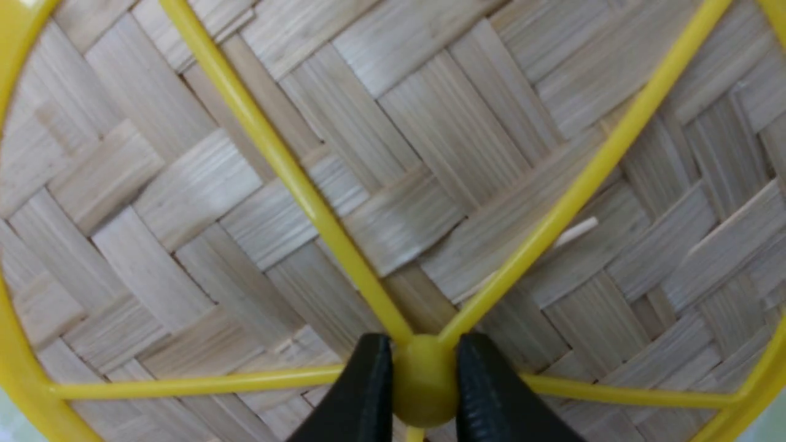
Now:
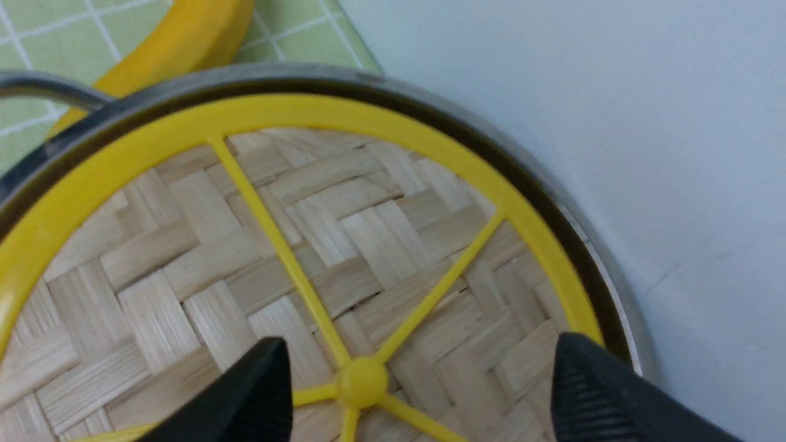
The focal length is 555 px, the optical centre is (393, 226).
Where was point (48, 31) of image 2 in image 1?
out of view
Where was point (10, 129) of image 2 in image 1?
out of view
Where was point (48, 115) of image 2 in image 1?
out of view
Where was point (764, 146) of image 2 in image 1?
out of view
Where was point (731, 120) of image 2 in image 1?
out of view
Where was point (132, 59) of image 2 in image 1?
out of view
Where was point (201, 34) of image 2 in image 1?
out of view
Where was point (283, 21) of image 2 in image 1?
out of view
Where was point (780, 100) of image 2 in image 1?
out of view
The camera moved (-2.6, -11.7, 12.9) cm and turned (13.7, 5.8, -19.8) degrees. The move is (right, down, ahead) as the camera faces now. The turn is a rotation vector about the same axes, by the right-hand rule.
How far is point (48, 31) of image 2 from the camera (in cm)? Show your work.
Match in image 1: out of view, so can't triangulate
Depth ≈ 23.8 cm
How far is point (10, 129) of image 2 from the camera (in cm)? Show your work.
Match in image 1: out of view, so can't triangulate
Depth ≈ 21.9 cm
